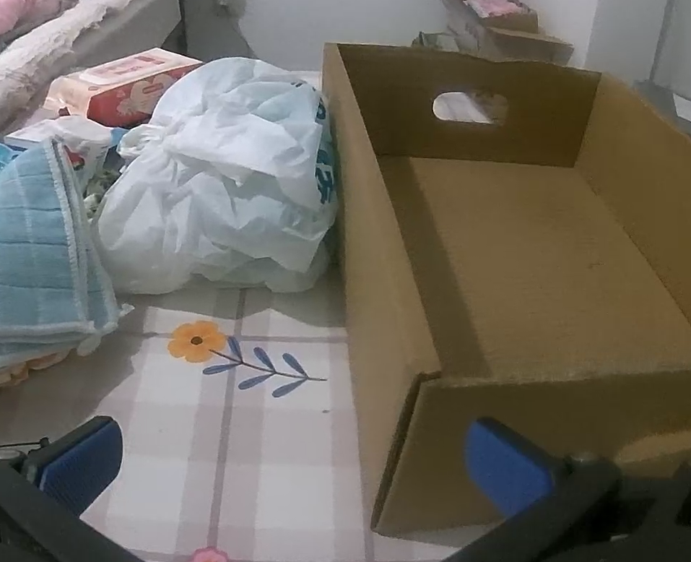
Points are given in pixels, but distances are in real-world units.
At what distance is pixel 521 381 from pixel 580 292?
0.807 ft

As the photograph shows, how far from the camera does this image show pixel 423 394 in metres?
0.164

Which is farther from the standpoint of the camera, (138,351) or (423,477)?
(138,351)

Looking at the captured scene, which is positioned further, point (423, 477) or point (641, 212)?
point (641, 212)

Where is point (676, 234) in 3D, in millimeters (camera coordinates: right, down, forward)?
(271, -40, 376)

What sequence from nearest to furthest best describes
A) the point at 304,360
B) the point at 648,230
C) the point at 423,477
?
the point at 423,477
the point at 304,360
the point at 648,230

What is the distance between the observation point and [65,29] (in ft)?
2.533

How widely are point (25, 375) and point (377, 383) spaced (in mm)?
215

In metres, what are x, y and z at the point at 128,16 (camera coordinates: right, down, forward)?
(-0.465, -0.590, 1.010)

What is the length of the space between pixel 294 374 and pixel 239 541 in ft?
0.354

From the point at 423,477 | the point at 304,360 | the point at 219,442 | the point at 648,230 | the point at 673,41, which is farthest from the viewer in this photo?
the point at 673,41

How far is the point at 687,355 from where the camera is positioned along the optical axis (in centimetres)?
33.4

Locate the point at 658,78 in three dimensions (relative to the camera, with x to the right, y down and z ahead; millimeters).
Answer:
(1056, -677, 1484)

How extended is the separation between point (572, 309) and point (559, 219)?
0.119 meters

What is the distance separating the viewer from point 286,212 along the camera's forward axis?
11.89 inches

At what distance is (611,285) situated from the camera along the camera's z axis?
0.390 m

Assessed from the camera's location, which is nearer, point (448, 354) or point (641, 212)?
point (448, 354)

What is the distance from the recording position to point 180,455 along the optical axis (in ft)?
0.848

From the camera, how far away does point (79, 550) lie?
57mm

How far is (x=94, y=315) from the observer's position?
289mm

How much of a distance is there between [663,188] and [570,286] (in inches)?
5.01

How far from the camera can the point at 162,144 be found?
338mm

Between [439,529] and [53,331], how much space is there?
223 millimetres
